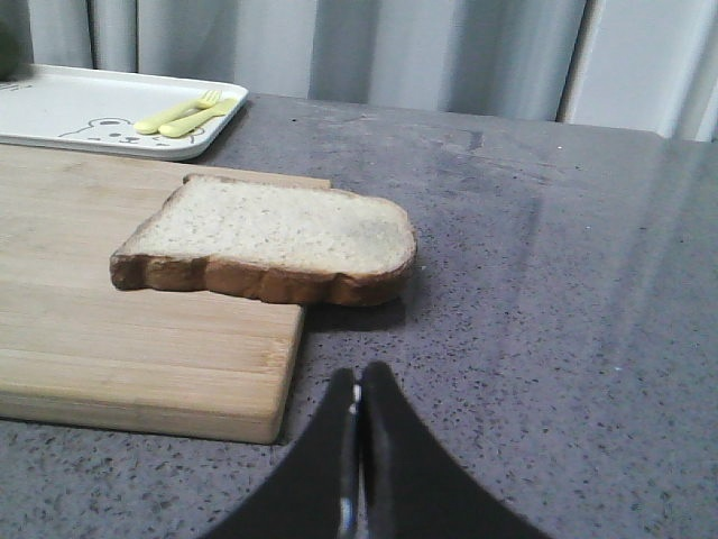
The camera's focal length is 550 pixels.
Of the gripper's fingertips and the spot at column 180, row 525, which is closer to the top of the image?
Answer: the gripper's fingertips
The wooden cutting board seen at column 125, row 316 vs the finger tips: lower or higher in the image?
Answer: higher
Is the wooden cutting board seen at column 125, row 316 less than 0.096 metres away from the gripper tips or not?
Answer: nope
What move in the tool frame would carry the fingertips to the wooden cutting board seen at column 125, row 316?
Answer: 0.102 metres to the left; 0.036 metres down; 0.114 metres forward
